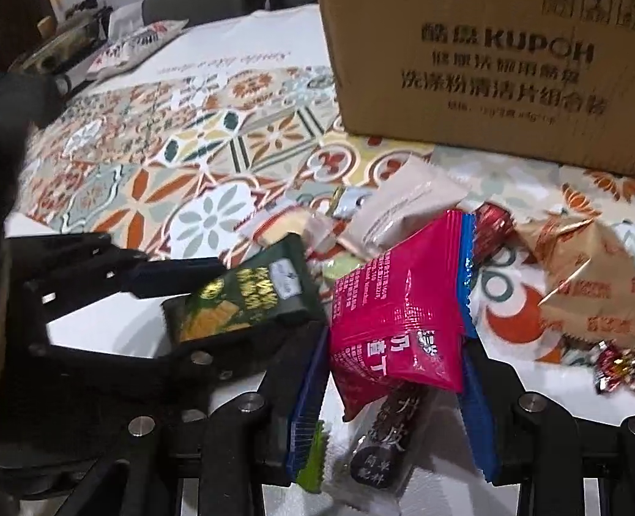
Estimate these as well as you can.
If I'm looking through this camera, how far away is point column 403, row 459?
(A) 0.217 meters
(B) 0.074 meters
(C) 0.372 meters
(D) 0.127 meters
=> D
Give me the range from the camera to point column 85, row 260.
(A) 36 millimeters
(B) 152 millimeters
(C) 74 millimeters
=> B
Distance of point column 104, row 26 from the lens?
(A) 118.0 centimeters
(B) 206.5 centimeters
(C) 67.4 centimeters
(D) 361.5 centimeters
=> C
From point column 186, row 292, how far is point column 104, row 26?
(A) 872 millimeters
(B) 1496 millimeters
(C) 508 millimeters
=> A
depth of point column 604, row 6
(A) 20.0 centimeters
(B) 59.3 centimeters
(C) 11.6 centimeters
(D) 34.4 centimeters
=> C
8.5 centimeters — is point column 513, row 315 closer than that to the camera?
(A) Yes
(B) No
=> B
